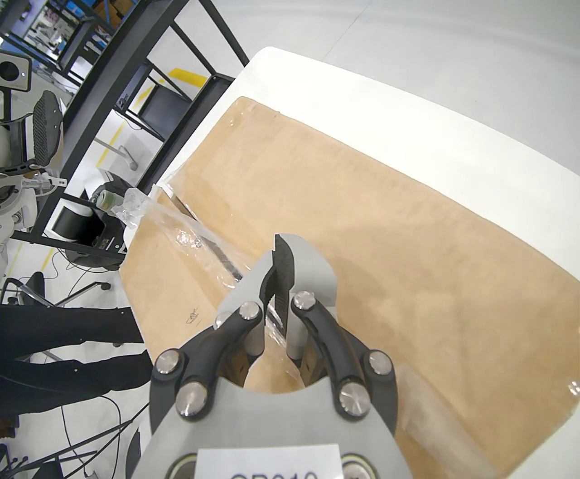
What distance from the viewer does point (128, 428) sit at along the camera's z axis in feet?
3.870

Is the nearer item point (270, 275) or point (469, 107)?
point (270, 275)

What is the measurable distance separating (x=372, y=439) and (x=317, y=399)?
0.049ft

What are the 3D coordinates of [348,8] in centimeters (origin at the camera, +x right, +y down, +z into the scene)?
(40.3, -137.6, 116.0)

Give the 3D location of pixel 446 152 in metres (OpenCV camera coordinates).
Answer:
(0.210, -0.114, 0.261)

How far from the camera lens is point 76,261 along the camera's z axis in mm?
1247

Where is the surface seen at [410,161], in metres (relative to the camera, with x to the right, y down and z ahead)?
(0.172, -0.107, 0.279)

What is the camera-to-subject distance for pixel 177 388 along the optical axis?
0.206ft

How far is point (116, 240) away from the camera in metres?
1.282

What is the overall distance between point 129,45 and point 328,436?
0.934 metres

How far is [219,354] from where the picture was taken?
2.66 inches

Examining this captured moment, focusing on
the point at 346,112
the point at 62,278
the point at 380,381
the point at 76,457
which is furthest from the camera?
the point at 62,278

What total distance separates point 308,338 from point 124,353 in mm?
1643

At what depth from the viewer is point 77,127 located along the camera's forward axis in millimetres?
608

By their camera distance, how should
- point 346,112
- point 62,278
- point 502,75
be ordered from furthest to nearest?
point 62,278 → point 502,75 → point 346,112

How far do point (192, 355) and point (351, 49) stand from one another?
151.1cm

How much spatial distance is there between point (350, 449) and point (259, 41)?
203.6cm

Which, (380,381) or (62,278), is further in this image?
(62,278)

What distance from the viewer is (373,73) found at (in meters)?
0.989

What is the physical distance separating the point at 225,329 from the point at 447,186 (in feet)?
0.982

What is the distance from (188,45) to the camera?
861 mm

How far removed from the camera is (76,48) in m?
1.051

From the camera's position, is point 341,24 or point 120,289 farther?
point 120,289
